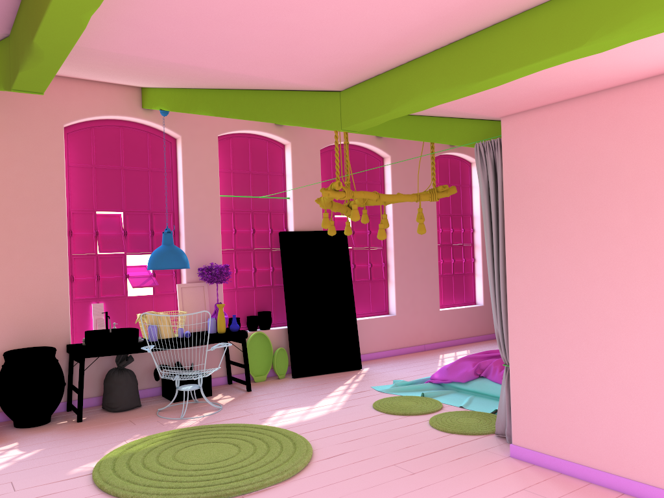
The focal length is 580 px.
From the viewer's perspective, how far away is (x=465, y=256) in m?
11.5

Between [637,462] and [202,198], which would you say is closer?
[637,462]

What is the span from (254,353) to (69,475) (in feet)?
12.6

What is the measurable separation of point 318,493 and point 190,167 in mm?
5141

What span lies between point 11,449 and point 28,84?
429 cm

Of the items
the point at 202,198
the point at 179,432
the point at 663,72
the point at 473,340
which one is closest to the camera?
the point at 663,72

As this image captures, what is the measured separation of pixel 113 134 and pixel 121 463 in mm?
4498

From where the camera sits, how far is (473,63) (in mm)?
3039

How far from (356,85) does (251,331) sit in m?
5.42

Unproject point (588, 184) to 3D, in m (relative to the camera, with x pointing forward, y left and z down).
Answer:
(4.33, -1.93, -0.54)

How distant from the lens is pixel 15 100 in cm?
682

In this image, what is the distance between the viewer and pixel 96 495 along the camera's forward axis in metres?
4.43

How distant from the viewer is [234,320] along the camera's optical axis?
25.5ft

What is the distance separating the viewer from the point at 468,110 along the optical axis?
4.68 m

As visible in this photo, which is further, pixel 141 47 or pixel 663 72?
pixel 663 72

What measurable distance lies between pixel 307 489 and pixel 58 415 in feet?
12.9

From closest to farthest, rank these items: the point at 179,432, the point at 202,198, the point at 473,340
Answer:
the point at 179,432
the point at 202,198
the point at 473,340

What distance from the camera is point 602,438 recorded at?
4286mm

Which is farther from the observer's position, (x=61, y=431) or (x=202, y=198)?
(x=202, y=198)

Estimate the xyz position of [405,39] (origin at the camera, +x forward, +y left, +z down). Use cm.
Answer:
(308, -39, -116)

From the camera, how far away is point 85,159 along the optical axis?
747 cm

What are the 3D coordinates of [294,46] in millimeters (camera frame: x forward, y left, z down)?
(3131, 203, -1139)

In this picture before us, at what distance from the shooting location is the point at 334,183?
557cm
